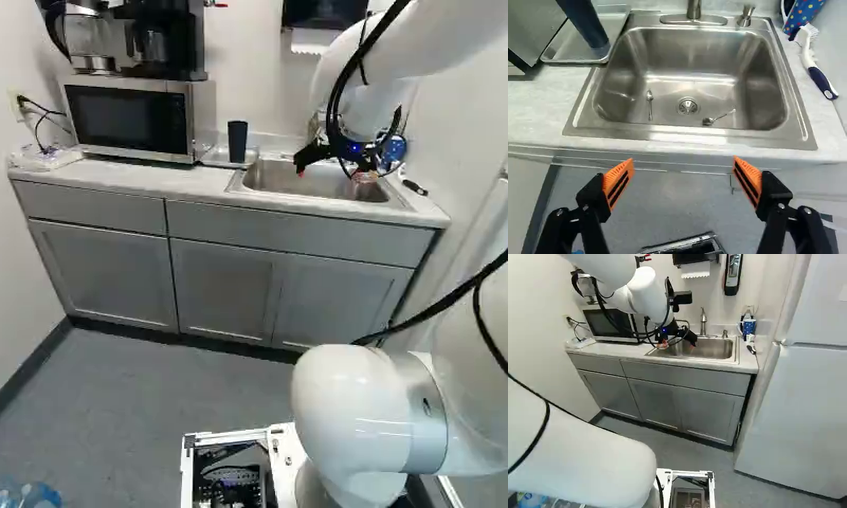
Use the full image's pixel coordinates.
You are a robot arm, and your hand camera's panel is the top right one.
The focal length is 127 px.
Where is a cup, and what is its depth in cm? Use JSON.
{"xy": [588, 27], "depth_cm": 37.1}
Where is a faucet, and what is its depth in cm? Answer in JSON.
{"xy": [693, 11], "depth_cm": 46.0}
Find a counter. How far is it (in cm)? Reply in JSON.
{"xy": [540, 111], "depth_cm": 35.0}
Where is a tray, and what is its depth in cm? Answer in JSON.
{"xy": [572, 60], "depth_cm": 39.9}
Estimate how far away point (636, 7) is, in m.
0.519
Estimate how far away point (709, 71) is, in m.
0.622
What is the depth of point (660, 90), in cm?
62.7
